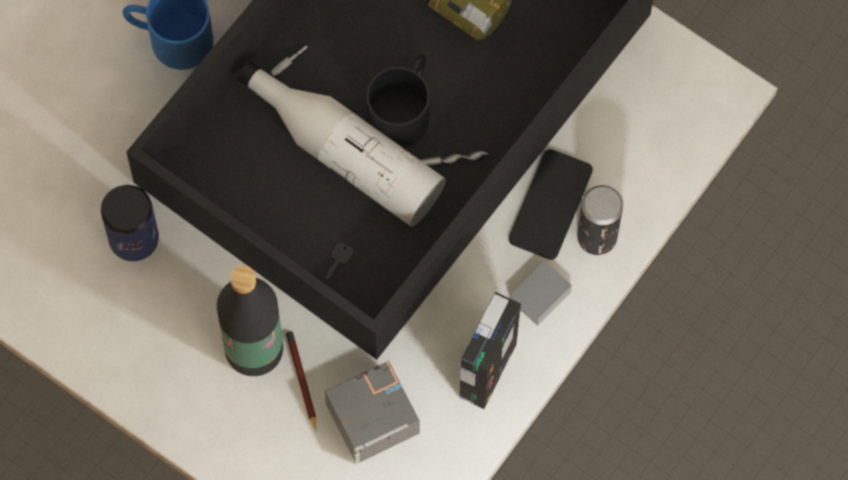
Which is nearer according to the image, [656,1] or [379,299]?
[379,299]

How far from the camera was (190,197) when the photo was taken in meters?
4.25

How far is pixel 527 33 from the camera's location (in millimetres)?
4450

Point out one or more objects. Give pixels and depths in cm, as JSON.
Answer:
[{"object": "key", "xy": [340, 257], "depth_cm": 434.8}, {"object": "box", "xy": [489, 350], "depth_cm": 412.7}]

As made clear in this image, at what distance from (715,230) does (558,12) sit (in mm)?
706

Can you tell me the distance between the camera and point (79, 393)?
429.6cm

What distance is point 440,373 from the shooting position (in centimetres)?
430.6

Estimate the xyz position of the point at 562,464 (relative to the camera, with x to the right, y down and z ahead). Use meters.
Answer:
(0.204, 0.330, 4.935)

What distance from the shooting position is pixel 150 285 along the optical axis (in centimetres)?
434.2

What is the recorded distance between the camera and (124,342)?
431.8cm

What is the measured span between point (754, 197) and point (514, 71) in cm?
75.5

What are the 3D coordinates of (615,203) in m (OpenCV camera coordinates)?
(0.242, -0.046, 4.237)

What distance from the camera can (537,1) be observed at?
446.4cm

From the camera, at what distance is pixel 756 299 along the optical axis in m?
5.02

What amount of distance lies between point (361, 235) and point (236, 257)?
0.540ft

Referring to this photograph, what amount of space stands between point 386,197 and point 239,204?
201 millimetres
